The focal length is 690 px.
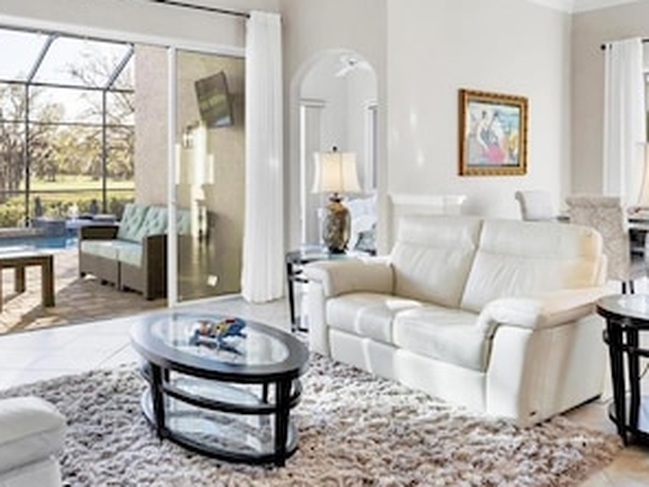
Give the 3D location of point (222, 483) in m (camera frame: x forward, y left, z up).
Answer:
(2.72, 0.39, -0.89)

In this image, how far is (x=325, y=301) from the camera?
13.9ft

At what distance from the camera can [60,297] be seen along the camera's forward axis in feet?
20.6

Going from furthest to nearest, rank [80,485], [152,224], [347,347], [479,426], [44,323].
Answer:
[152,224]
[44,323]
[347,347]
[479,426]
[80,485]

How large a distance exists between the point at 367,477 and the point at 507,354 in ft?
2.94

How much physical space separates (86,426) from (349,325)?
152cm

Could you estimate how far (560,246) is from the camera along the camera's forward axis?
3767 mm

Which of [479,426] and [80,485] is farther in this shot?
[479,426]

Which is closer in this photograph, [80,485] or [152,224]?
[80,485]

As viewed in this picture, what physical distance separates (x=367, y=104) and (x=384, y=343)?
234 inches

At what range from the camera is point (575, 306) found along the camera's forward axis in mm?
3308

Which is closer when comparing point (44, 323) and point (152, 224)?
point (44, 323)

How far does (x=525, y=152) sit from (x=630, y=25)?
1793mm

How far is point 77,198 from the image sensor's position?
775 centimetres

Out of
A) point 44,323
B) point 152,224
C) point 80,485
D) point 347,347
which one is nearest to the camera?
point 80,485

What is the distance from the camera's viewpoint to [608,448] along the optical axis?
3122 mm

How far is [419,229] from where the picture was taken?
4459mm

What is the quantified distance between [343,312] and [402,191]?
2.00 metres

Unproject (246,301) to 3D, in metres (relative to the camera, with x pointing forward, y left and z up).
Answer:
(6.08, 0.68, -0.48)

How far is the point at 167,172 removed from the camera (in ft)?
19.5

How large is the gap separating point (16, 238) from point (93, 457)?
4.98 metres

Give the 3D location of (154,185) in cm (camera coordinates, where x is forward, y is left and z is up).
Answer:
(676, 169, 59)

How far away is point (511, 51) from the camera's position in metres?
6.85
